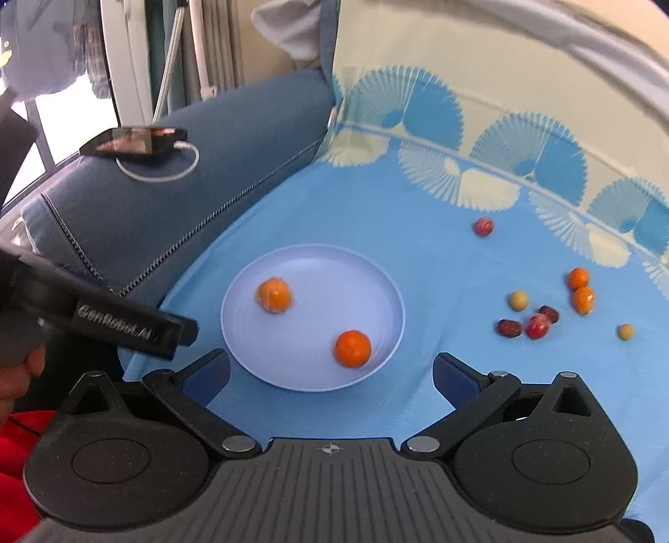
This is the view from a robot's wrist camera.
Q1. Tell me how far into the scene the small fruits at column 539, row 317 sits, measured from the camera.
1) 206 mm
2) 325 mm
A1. 2)

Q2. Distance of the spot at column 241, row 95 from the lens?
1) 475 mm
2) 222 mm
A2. 1)

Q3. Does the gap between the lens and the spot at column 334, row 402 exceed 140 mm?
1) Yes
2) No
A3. 1)

